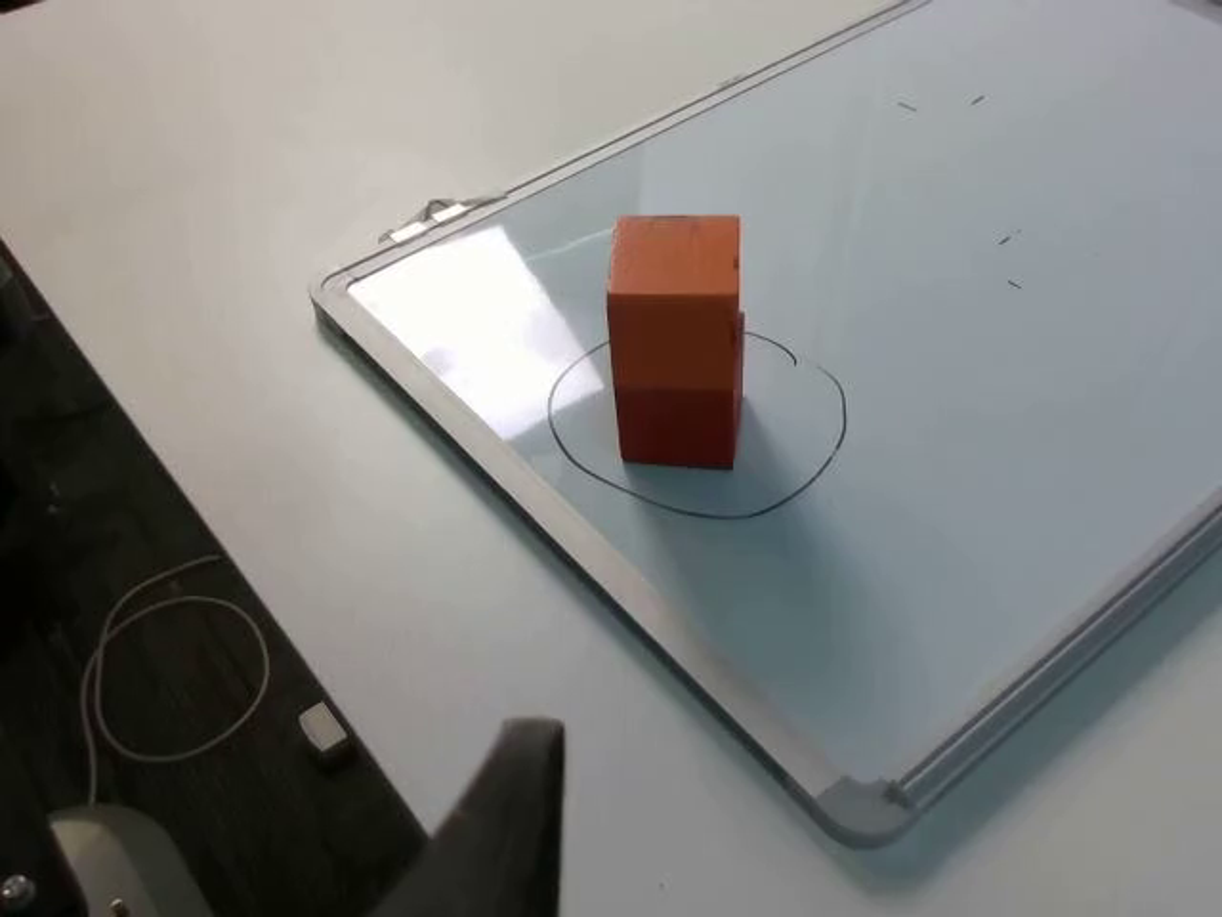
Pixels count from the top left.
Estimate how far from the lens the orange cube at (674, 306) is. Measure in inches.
Depth: 17.1 inches.

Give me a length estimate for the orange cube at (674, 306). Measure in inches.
I'd put the orange cube at (674, 306) at 4.2 inches.

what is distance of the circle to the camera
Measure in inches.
Depth: 20.6 inches.

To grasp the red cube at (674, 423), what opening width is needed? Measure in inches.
Probably around 2.0 inches.

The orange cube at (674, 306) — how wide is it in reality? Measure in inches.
Approximately 2.0 inches.

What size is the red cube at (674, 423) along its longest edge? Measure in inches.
close to 4.2 inches

